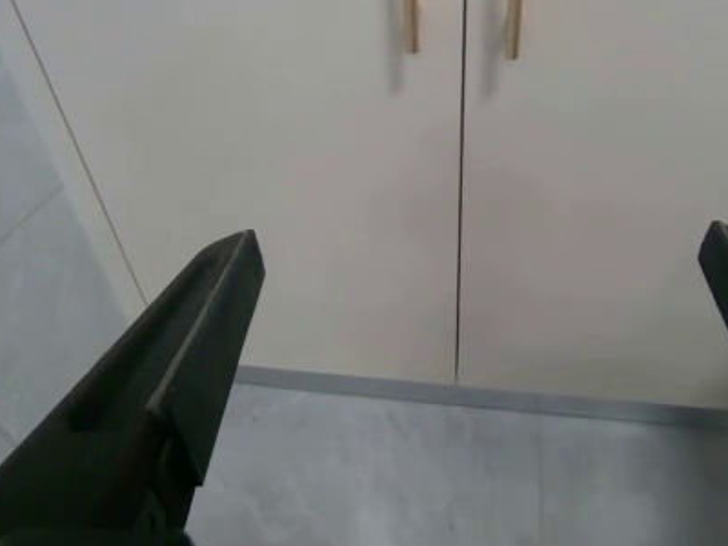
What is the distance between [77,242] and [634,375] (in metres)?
0.64

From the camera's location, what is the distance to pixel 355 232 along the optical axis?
612mm

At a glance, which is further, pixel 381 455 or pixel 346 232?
pixel 381 455

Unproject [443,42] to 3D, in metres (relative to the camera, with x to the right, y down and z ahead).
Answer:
(0.064, -0.185, 0.472)

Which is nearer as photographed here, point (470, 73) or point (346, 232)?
point (470, 73)

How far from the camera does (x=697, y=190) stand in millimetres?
511

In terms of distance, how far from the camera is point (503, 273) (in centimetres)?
61.4

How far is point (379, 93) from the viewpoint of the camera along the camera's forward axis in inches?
20.14

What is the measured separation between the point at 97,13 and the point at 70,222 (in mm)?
221

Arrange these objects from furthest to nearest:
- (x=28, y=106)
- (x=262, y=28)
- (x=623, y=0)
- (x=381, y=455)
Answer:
(x=381, y=455), (x=28, y=106), (x=262, y=28), (x=623, y=0)

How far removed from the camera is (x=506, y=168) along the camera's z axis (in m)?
0.53

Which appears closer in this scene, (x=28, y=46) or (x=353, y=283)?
(x=28, y=46)

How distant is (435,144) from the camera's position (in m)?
0.53

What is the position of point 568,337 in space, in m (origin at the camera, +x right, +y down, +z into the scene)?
(0.235, 0.074, 0.656)

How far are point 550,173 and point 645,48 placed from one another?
0.13m

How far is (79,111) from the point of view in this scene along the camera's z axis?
580 mm

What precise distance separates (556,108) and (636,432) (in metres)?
0.51

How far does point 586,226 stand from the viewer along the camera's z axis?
558mm

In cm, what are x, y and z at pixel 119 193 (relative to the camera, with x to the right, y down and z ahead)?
(-24.3, -8.0, 63.3)

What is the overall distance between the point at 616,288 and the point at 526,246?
4.33 inches

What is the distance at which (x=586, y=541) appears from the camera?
68.5 cm

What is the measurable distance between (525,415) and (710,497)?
0.26 meters

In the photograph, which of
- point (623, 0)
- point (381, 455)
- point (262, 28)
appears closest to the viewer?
point (623, 0)
